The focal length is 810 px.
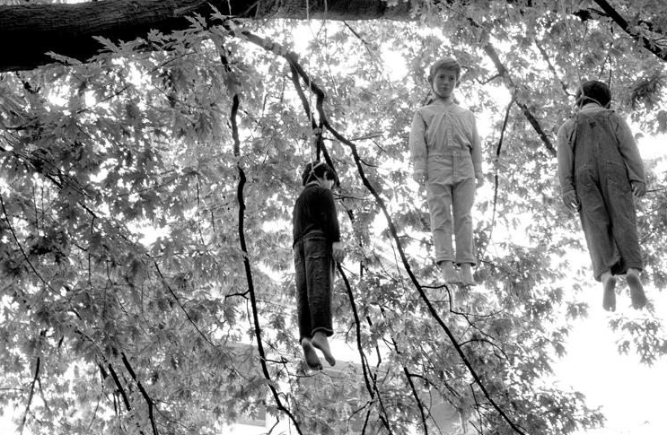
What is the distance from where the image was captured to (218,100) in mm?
4982

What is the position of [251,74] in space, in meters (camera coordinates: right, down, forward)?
(-0.55, -0.96, 5.41)

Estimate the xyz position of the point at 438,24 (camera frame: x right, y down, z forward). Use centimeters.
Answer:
(75, -139, 581)

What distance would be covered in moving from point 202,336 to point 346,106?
2702 millimetres

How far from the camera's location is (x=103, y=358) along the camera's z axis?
224 inches

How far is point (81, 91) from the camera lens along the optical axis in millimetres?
4294

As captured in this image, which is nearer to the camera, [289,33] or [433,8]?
[433,8]

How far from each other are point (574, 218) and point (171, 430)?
4568 millimetres

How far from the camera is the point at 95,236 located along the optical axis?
5225 mm

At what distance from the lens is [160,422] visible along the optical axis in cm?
756

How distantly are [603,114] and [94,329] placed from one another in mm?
3622

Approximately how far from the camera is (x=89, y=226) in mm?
5289

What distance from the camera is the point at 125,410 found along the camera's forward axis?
8.43m

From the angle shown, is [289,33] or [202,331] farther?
[289,33]

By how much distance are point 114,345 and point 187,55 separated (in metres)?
2.28

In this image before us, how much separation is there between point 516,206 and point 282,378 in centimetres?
332

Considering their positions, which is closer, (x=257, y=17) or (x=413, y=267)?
(x=257, y=17)

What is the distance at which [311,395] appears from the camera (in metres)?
7.69

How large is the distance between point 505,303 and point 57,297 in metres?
4.27

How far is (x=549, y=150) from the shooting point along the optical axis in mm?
7698

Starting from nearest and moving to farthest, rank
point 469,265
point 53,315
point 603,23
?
1. point 469,265
2. point 53,315
3. point 603,23

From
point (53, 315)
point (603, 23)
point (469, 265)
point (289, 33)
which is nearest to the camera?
point (469, 265)

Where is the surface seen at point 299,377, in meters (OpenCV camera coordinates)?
(-0.31, 1.43, 7.22)
